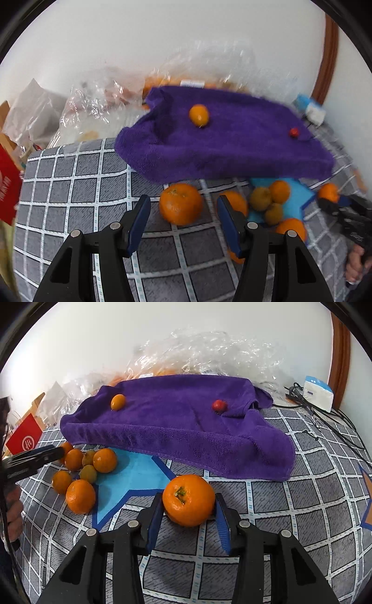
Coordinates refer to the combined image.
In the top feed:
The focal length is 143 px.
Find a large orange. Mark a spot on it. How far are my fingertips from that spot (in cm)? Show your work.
Where the fingertips would meet: at (183, 198), depth ≈ 13.1 cm
Large orange: at (180, 204), depth ≈ 11.7 cm
Ahead = object depth − fingertip depth = 11.7 − 13.1 = -1.4 cm
Right of the fingertips ≈ -0.2 cm
Down from the fingertips ≈ 0.1 cm
Straight-line distance = √(ahead² + right² + down²) = √((-1.4)² + (-0.2)² + 0.1²) = 1.4 cm
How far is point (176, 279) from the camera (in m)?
0.093
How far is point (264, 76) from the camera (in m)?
0.324
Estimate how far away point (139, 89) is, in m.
0.243
